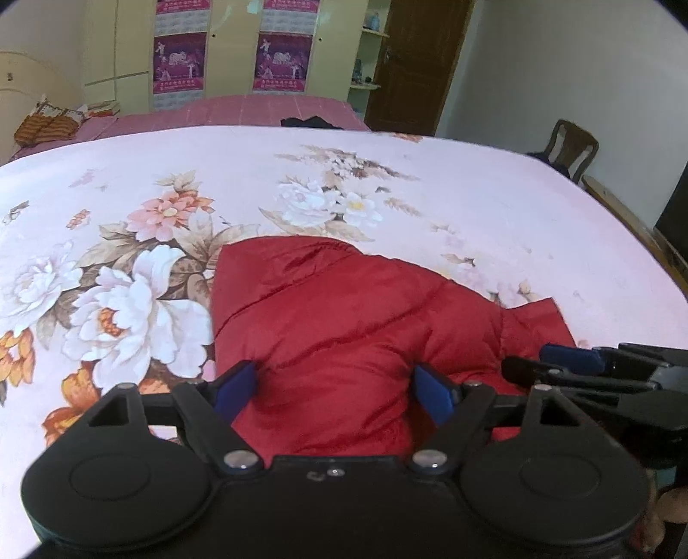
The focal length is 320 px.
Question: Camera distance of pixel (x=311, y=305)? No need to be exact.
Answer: 15 cm.

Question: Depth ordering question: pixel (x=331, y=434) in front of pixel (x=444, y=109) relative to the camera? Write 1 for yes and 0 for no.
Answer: 1

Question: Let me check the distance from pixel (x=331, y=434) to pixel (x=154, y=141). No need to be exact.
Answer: 51 cm.

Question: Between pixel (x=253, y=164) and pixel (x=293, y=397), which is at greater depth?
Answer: Pixel (x=253, y=164).

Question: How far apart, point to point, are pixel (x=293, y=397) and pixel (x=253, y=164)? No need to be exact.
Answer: 35 cm.

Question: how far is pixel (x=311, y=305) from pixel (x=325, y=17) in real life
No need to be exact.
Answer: 245 cm.

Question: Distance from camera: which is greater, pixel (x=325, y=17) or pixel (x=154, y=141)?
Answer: Pixel (x=325, y=17).

